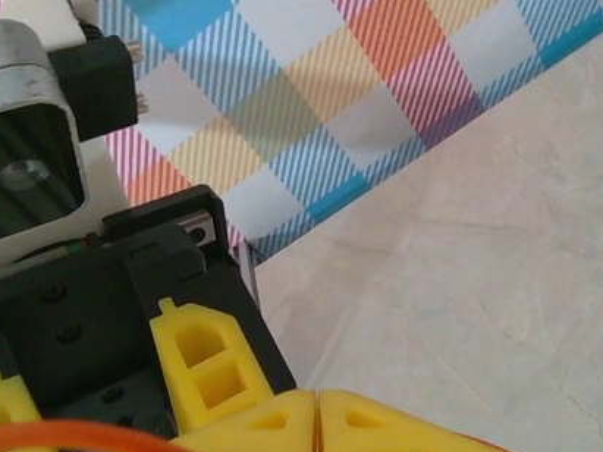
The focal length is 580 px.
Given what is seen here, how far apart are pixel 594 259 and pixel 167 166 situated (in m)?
0.467

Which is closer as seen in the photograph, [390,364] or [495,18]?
[390,364]

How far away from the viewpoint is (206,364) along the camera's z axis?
0.446 feet

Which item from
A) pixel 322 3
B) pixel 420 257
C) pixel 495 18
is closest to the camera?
pixel 420 257

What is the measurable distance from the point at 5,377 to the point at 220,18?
531mm

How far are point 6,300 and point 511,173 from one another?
508 mm

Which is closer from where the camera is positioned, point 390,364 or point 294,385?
point 294,385

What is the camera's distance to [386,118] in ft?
2.301

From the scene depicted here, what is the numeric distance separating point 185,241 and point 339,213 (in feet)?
1.740

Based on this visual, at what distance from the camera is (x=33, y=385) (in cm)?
15.4

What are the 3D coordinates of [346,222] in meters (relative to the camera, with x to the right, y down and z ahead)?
(0.053, -0.005, 0.665)

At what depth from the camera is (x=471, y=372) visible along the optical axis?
0.450m

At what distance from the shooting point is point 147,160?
0.679m

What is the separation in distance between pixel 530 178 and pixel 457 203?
7.5 cm

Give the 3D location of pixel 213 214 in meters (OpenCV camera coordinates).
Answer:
(-0.027, -0.004, 0.180)

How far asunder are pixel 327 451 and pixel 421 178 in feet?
1.930

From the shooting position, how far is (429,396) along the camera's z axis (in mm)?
458

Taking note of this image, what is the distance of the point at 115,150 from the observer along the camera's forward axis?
665mm

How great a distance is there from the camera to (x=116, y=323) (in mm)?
159

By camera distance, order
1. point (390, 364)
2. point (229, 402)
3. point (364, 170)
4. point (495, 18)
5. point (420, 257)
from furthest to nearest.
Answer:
point (364, 170), point (495, 18), point (420, 257), point (390, 364), point (229, 402)

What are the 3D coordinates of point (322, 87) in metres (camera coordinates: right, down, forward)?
(0.024, -0.161, 0.664)

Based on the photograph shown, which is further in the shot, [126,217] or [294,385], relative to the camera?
[126,217]

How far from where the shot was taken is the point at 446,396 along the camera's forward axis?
0.449 metres
